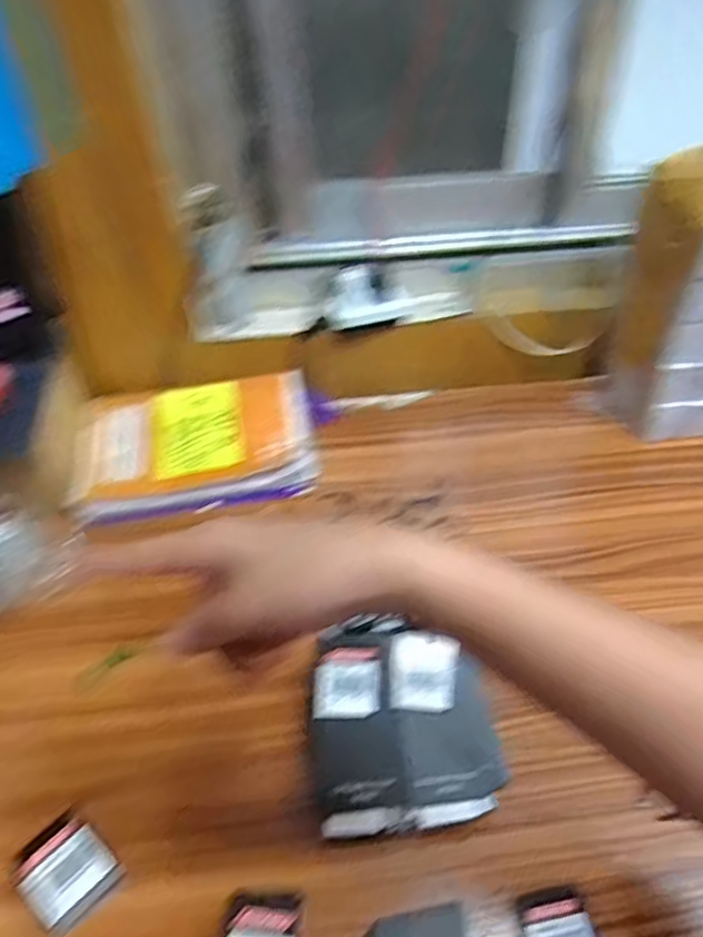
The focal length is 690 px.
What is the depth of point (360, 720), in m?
0.43
